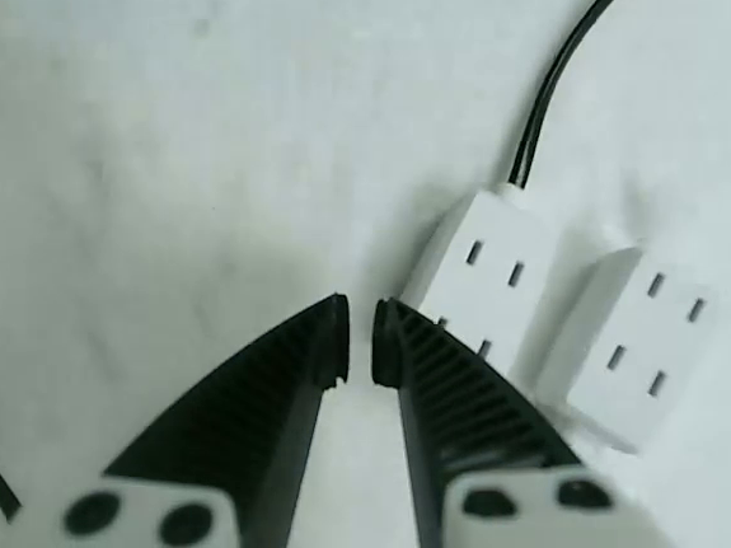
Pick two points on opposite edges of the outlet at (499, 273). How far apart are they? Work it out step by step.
True size: about 3.3 cm
Edge pixels: (433, 233), (540, 299)
Size in pixels = sqrt((540 - 433)^2 + (299 - 233)^2) = 126 px
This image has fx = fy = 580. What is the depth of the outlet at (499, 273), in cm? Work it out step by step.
Depth = focal length * true size / size in pixels = 580 * 3.3 / 126 = 15.2 cm
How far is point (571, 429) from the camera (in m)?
0.158
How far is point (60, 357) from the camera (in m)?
0.154
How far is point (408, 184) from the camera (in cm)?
16.6
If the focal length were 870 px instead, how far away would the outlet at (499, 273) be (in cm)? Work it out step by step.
Depth = focal length * true size / size in pixels = 870 * 3.3 / 126 = 22.8 cm
